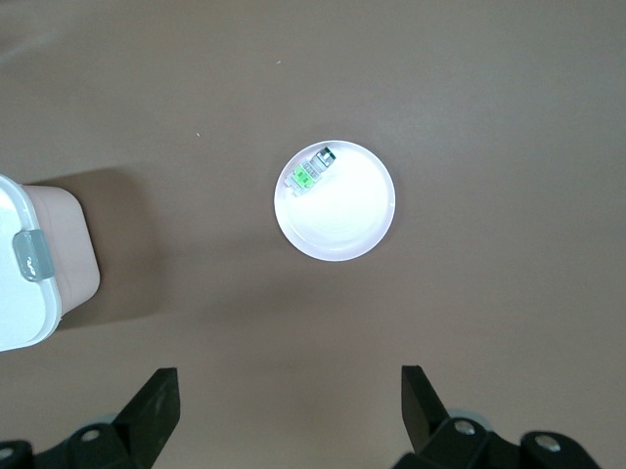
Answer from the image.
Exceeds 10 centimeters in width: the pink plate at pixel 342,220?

Yep

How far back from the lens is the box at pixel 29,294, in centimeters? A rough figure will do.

49 centimeters

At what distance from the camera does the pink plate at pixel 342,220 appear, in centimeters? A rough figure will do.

60 centimeters

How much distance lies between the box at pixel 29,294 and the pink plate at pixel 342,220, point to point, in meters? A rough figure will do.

0.44 meters

